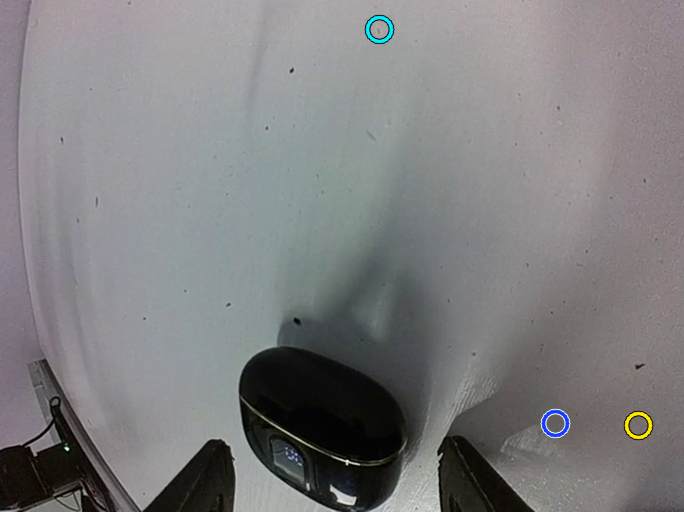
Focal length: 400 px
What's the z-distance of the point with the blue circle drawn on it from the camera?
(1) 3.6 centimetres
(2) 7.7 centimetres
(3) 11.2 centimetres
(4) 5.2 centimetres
2
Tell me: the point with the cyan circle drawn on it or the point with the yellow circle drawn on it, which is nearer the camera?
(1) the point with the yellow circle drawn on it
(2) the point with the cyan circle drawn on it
1
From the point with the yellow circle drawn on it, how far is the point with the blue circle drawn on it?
2.0 centimetres
